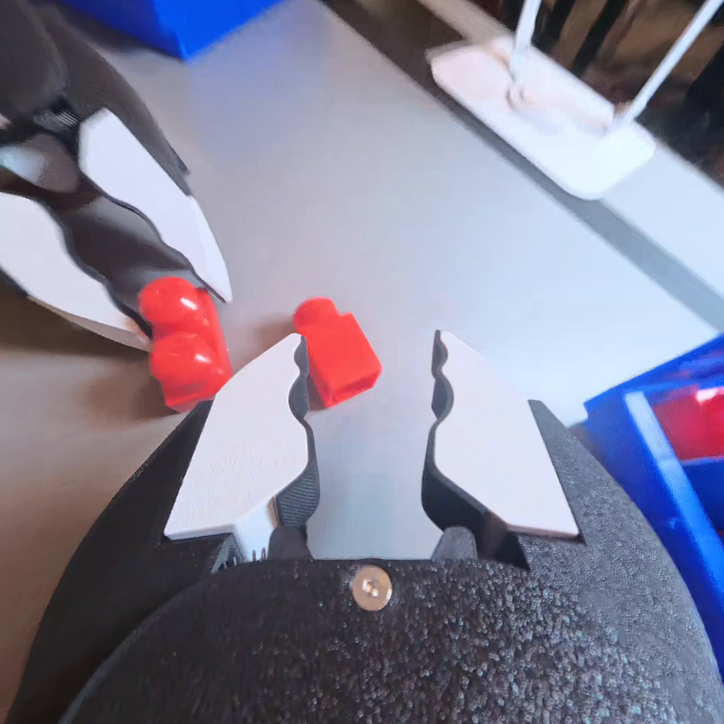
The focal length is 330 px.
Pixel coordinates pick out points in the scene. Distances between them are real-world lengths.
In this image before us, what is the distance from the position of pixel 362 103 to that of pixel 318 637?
1.281 feet

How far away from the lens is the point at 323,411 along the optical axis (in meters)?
0.19

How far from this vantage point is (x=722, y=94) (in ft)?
4.77

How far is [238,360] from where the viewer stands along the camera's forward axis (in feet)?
0.65

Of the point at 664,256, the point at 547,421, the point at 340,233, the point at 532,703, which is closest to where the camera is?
the point at 532,703

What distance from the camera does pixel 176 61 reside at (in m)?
0.30

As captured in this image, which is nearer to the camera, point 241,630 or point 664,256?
point 241,630

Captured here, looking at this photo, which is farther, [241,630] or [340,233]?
[340,233]

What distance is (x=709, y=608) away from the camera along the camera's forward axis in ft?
0.45

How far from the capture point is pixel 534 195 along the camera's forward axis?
295 millimetres

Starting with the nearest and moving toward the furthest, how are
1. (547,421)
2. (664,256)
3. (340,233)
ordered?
(547,421), (340,233), (664,256)

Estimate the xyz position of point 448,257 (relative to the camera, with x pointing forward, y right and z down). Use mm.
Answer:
(253, 68, -81)

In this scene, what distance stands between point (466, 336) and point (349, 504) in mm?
132

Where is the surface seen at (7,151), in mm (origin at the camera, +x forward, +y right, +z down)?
(144, -150, -89)

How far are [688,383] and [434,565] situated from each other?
198 millimetres

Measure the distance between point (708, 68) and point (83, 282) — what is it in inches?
98.60

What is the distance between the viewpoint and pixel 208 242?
17.8cm

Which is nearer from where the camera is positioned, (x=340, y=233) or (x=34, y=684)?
(x=34, y=684)

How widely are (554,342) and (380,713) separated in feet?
0.81

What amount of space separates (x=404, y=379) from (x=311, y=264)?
0.343 feet

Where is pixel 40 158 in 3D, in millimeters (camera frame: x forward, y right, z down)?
(154, -146, -93)

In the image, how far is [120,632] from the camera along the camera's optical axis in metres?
0.05

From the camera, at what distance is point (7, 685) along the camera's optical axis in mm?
135
